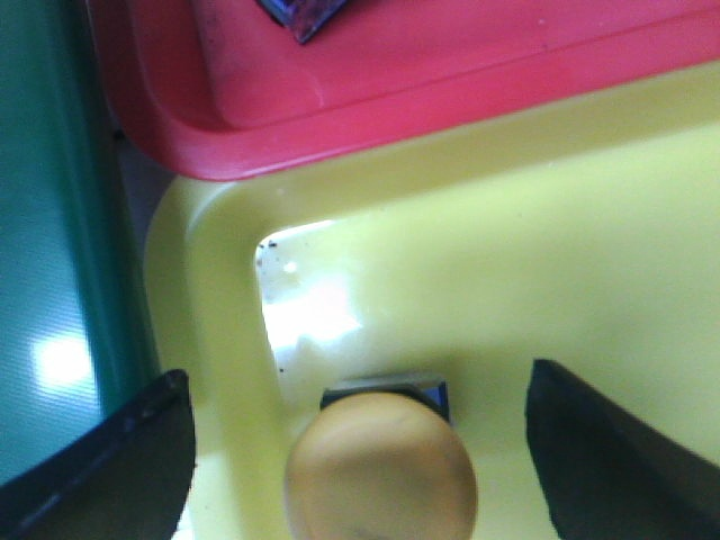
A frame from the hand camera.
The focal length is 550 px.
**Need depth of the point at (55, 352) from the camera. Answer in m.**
0.121 m.

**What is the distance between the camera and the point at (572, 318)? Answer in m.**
0.182 m.

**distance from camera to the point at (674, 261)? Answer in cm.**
18.2 cm.

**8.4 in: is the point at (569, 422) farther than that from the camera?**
Nope.

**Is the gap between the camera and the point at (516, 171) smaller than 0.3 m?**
Yep.

